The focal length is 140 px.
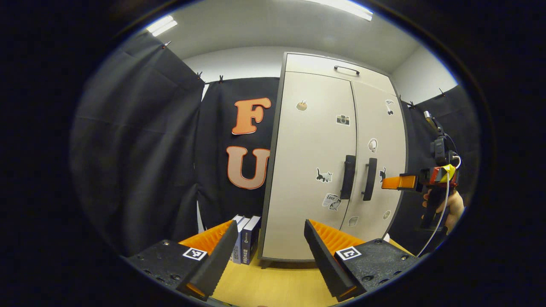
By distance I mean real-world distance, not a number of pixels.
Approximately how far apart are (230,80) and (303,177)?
1130mm

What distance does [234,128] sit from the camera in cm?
94.8

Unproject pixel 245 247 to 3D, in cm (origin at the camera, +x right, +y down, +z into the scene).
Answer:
(-11.7, 44.4, 45.0)

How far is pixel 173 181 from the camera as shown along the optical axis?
0.692 metres

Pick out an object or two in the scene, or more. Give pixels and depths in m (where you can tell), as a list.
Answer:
- light wooden tabletop (277, 285)
- white ceiling (264, 25)
- pale wall (239, 64): 1.056 m

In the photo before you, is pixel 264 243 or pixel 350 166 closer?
pixel 350 166

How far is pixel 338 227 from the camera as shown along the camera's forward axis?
36.7cm

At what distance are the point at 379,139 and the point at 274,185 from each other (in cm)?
40.9

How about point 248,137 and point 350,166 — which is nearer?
point 350,166

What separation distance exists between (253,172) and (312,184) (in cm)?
59.7

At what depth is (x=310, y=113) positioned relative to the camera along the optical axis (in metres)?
0.401

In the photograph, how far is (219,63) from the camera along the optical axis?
3.558 ft

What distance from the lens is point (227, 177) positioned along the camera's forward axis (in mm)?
969

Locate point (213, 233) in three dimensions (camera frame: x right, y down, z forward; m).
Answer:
(-0.057, 0.085, 0.102)

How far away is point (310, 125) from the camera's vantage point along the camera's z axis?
39.8cm

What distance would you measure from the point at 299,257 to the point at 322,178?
0.371 meters

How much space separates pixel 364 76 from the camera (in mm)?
392

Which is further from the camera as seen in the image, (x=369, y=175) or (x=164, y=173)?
(x=164, y=173)
